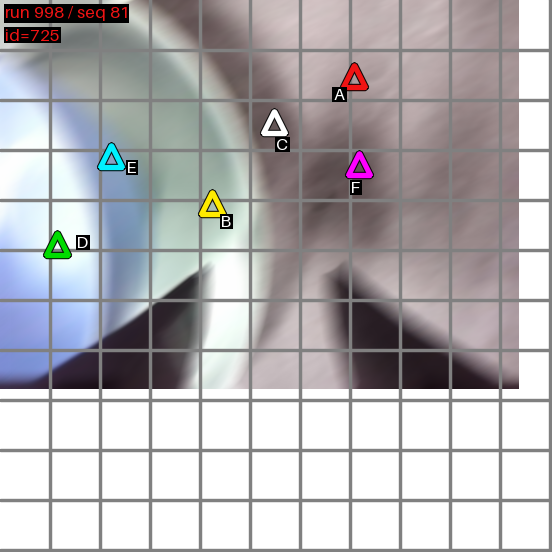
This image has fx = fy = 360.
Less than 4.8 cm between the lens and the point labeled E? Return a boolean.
false
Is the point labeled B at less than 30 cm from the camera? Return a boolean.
true
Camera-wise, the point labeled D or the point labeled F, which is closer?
point labeled F
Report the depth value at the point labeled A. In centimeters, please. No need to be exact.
13
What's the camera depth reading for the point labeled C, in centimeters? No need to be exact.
14
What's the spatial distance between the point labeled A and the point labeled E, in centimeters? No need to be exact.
9
